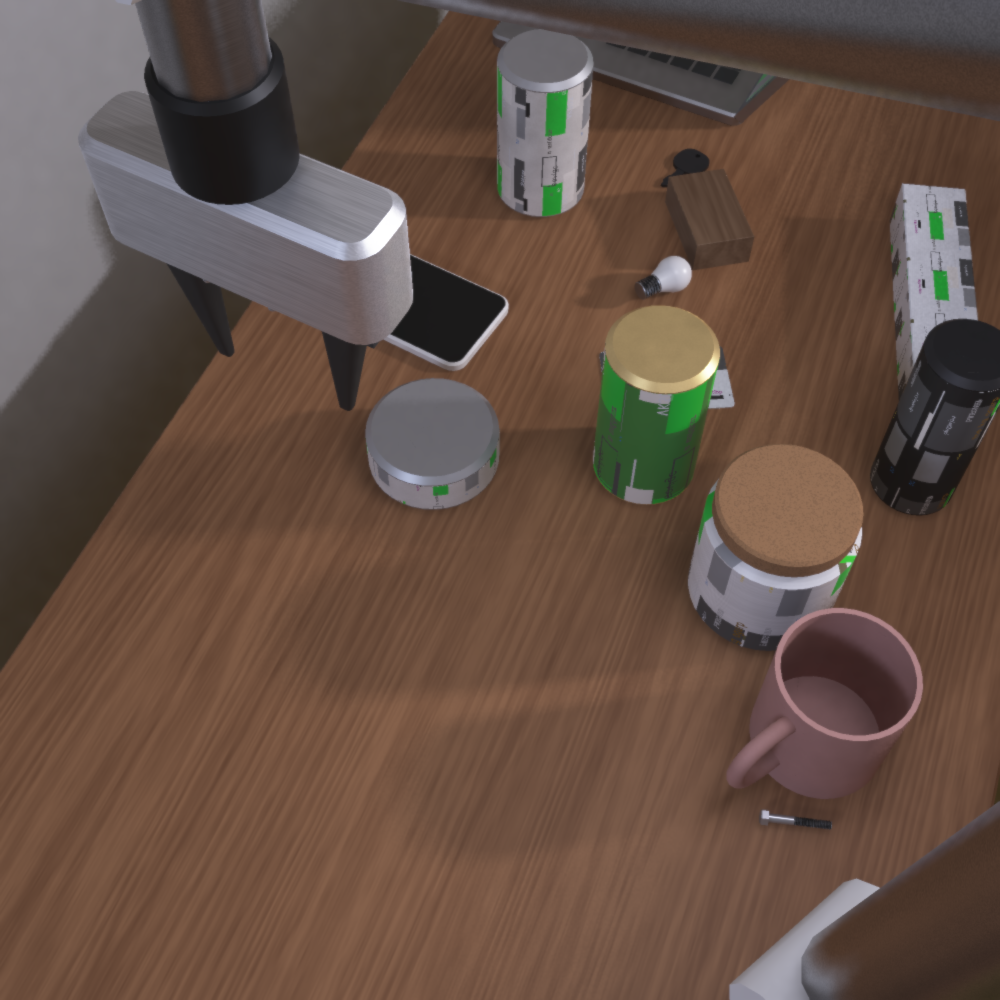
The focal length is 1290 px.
From where the picture was taken, the block seen at 709,219 is about 0.93 m away.
In the real scene, the spot at 495,568 and the block seen at 709,219 are separated by 0.32 m, point to point.
From where the picture was taken, the bulb seen at 665,278 is about 0.90 m away.
From where the picture was taken, the jar seen at 774,543 is about 0.69 m away.
The range from the camera to the can seen at 433,443 is 0.80 m.
The camera's distance to the spot at 510,301 comes out to 0.92 m.
